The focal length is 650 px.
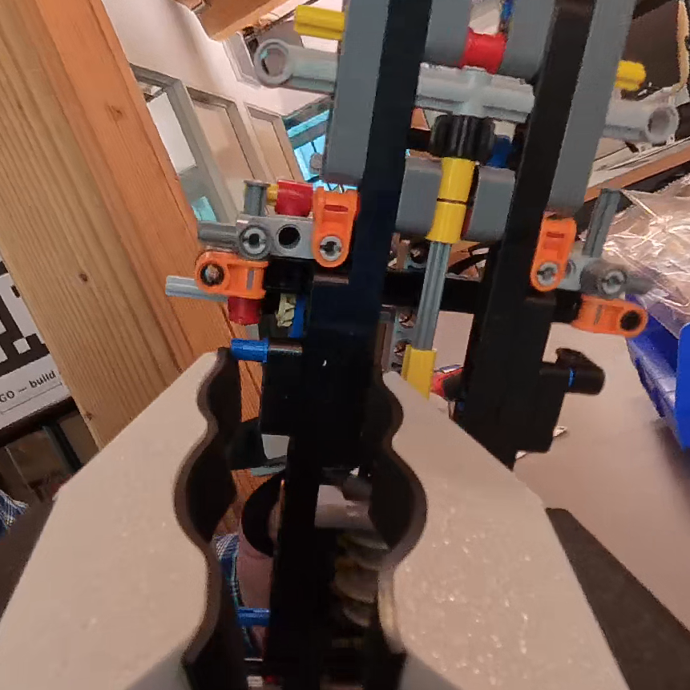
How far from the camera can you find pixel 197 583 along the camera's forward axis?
7.5cm

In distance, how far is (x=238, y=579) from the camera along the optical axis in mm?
282

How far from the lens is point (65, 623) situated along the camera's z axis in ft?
0.225

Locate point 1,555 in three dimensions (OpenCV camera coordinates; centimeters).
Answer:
(-4.5, 2.8, 7.7)

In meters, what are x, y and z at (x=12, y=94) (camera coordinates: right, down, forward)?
(-0.348, -0.251, 0.687)

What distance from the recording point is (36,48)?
0.671 m

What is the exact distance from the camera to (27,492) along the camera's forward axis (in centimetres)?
229.8

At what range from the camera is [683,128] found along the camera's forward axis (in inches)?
88.16

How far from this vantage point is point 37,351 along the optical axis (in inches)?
38.06

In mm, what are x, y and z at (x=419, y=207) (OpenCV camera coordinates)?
(14, -26, 139)

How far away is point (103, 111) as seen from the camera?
723 mm

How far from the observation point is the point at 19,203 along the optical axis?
2.341 feet
